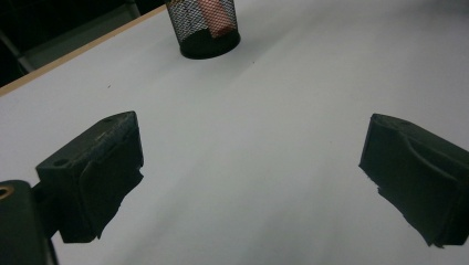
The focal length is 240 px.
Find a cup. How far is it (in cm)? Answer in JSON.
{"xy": [204, 28], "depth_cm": 29.3}
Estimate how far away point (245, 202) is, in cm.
15.5
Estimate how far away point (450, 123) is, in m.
0.172
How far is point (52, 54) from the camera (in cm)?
139.9
